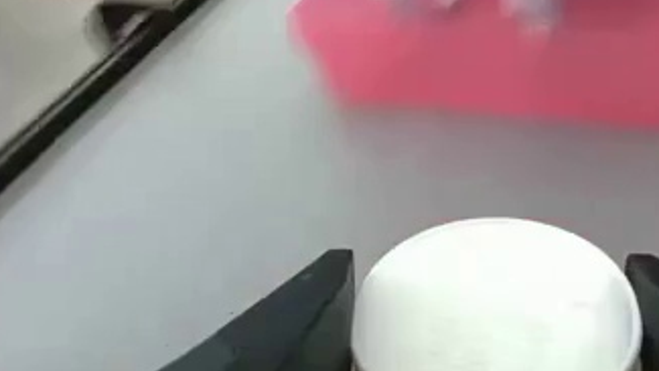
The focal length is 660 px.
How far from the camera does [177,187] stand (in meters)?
0.431

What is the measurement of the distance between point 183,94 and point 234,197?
14.1cm

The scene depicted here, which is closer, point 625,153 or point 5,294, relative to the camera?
point 625,153

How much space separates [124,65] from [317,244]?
0.967ft

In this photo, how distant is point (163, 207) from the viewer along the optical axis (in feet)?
1.376

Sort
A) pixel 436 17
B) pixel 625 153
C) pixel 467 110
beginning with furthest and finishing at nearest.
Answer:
pixel 436 17 > pixel 467 110 > pixel 625 153

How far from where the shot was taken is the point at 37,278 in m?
0.404

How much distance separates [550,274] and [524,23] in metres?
0.353

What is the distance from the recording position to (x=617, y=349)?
0.090m

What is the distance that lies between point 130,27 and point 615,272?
0.569 meters

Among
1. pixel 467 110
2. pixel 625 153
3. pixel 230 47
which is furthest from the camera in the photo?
pixel 230 47

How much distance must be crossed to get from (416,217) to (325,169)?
7.5cm

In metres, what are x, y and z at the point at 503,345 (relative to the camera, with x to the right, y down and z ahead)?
(0.026, 0.024, 0.094)

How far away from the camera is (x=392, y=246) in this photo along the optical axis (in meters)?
0.340

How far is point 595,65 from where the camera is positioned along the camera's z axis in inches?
12.92

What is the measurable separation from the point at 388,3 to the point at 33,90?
2.366 metres

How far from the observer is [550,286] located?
0.101 metres

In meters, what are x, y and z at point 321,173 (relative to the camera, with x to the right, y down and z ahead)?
(-0.003, -0.007, 0.400)

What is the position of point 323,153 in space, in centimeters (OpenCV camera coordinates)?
(-0.2, -2.0, 41.3)

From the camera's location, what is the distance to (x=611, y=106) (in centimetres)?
34.1

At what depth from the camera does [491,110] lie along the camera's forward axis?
38.7 centimetres

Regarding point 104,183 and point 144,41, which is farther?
point 144,41

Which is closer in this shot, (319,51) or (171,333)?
(171,333)
